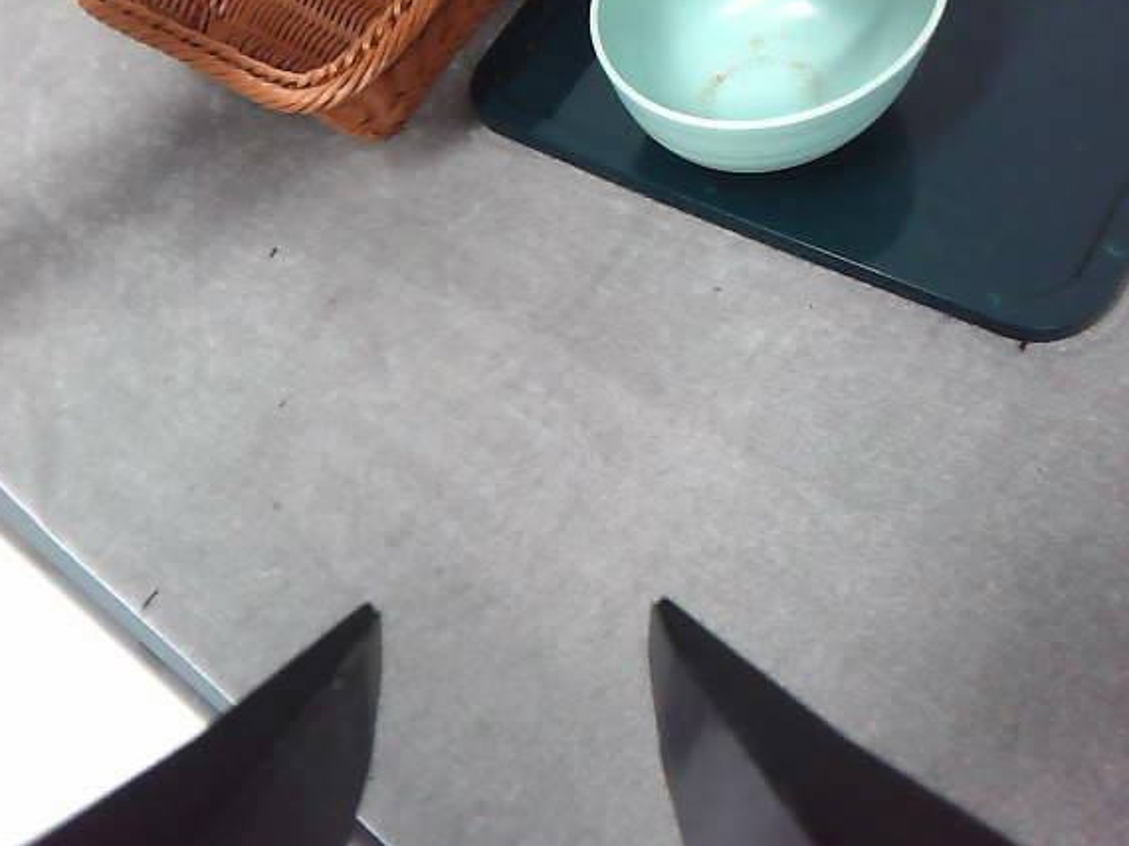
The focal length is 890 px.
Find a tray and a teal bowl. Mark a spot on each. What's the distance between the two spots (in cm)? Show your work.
Tray: at (981, 201), depth ≈ 31.9 cm
Teal bowl: at (753, 54), depth ≈ 36.8 cm
Offset across the image ≈ 9.9 cm
Depth offset = 36.8 − 31.9 = 4.9 cm
Total distance = √(offset across the image² + depth offset²) = √(9.9² + 4.9²) = 11.0 cm
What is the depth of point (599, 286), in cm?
35.2
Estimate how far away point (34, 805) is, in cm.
33.0
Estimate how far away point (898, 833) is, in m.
0.070
